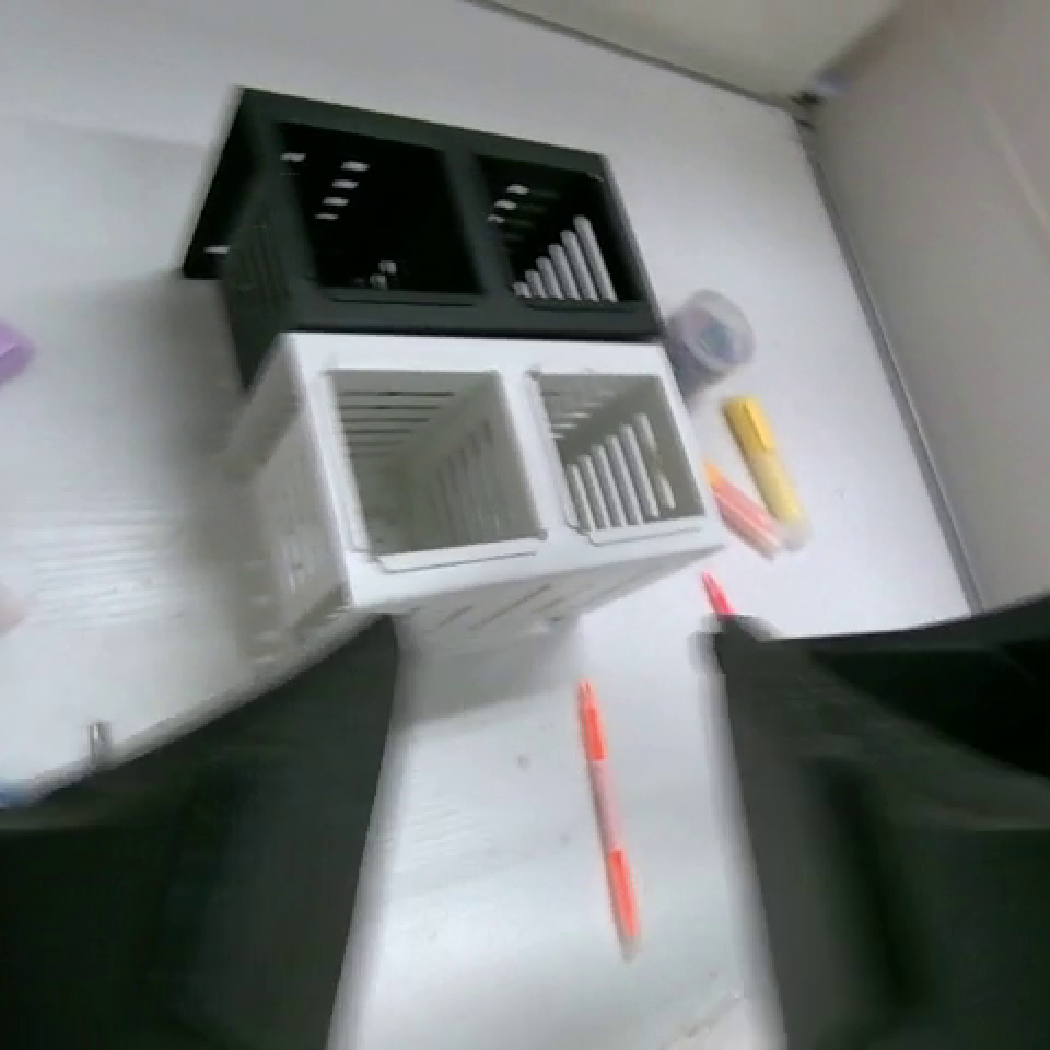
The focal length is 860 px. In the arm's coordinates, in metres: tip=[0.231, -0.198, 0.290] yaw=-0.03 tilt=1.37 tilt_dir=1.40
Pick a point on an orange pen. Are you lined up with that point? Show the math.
Orange pen: pixel (593, 733)
Going straight down, the gripper lands at: (208, 808)
Offset right in the picture: about 0.195 m
Offset up in the picture: about 0.054 m
Picture right, in the arm's axes = (cos(yaw), sin(yaw)) = (cos(-0.03), sin(-0.03)) = (1.000, -0.030)
Picture up, in the arm's axes = (-sin(yaw), cos(yaw)) = (0.030, 1.000)
Move = offset right * picture right + offset up * picture up = 0.195 * (1.000, -0.030) + 0.054 * (0.030, 1.000) = (0.197, 0.048) m
New position = tip + move = (0.231, -0.198) + (0.197, 0.048) = (0.428, -0.150) m
Distance to move = sqrt(0.197^2 + 0.048^2) = 0.203 m
Lined up (within 0.02 m)? 0.203 >= 0.02, so no
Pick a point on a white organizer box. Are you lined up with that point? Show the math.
White organizer box: pixel (482, 491)
Going straight down, the gripper lands at: (208, 808)
Offset right in the picture: about 0.073 m
Offset up in the picture: about 0.130 m
Picture right, in the arm's axes = (cos(yaw), sin(yaw)) = (cos(-0.03), sin(-0.03)) = (1.000, -0.030)
Picture up, in the arm's axes = (-sin(yaw), cos(yaw)) = (0.030, 1.000)
Move = offset right * picture right + offset up * picture up = 0.073 * (1.000, -0.030) + 0.130 * (0.030, 1.000) = (0.077, 0.128) m
New position = tip + move = (0.231, -0.198) + (0.077, 0.128) = (0.308, -0.070) m
Distance to move = sqrt(0.077^2 + 0.128^2) = 0.149 m
Lined up (within 0.02 m)? 0.149 >= 0.02, so no
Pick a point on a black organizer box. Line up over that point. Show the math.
Black organizer box: pixel (351, 219)
Going straight down, the gripper lands at: (208, 808)
Offset right in the picture: about 0.004 m
Offset up in the picture: about 0.270 m
Picture right, in the arm's axes = (cos(yaw), sin(yaw)) = (cos(-0.03), sin(-0.03)) = (1.000, -0.030)
Picture up, in the arm's axes = (-sin(yaw), cos(yaw)) = (0.030, 1.000)
Move = offset right * picture right + offset up * picture up = 0.004 * (1.000, -0.030) + 0.270 * (0.030, 1.000) = (0.012, 0.270) m
New position = tip + move = (0.231, -0.198) + (0.012, 0.270) = (0.243, 0.072) m
Distance to move = sqrt(0.012^2 + 0.270^2) = 0.270 m
Lined up before moving (within 0.02 m)? 0.270 >= 0.02, so no
